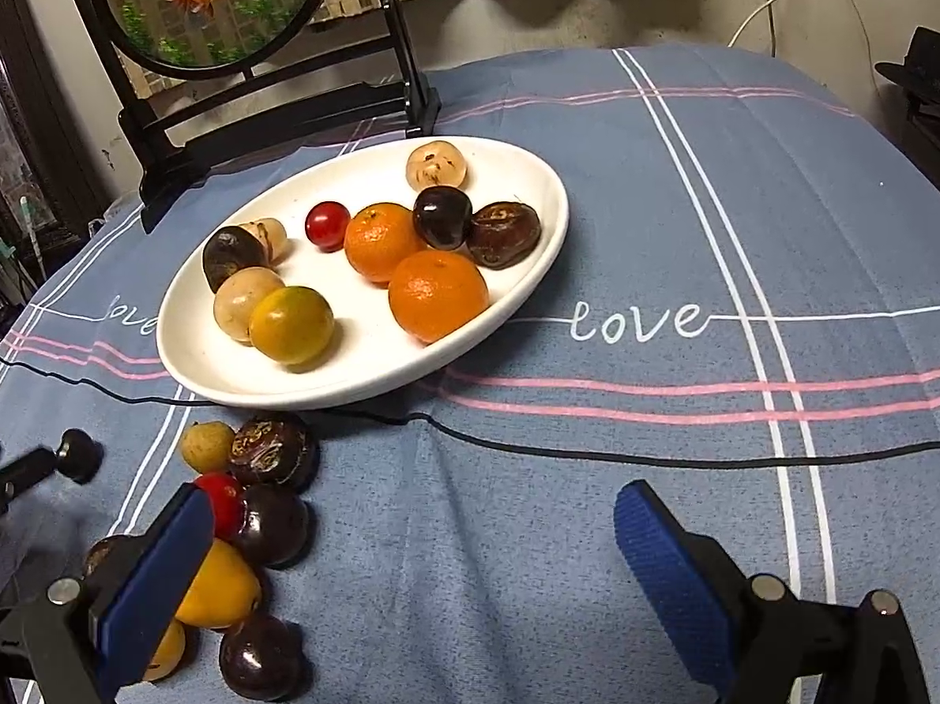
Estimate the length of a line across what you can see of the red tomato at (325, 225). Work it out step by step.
True span ≈ 3.3 cm
Endpoints: (320, 249), (332, 201)
Span in pixels = √((332 − 320)² + (249 − 201)²) = 49 px
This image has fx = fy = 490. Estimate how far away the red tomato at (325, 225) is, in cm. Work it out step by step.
Depth = focal length × true span ÷ span in pixels = 490 × 3.3 ÷ 49 = 33.0 cm
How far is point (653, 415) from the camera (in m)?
0.173
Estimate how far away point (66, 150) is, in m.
1.216
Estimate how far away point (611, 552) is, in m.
0.143
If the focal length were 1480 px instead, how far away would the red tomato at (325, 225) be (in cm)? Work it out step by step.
Depth = focal length × true span ÷ span in pixels = 1480 × 3.3 ÷ 49 = 99.7 cm
